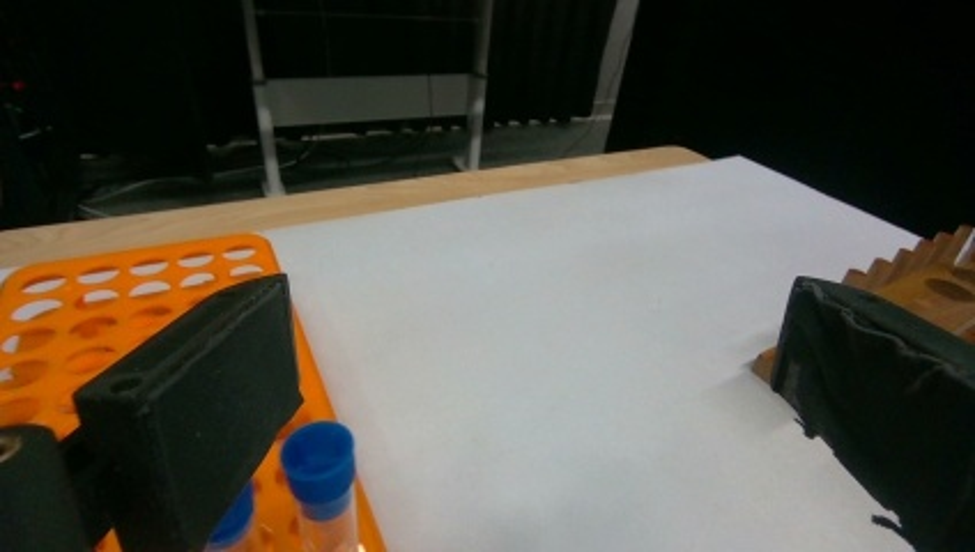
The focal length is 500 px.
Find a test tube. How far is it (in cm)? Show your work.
Pixel: (316, 451)
Opposite edges: (289, 488), (354, 485)
Size in the image = sqrt((354 - 289)^2 + (488 - 485)^2) = 65 px
Physical size: about 1.4 cm
Depth = focal length * physical size / size in the image = 500 * 1.4 / 65 = 10.8 cm
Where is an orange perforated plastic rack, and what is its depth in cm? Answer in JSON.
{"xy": [86, 304], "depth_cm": 24.3}
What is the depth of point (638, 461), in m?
0.26
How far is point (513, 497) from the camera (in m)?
0.23
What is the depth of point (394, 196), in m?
0.51
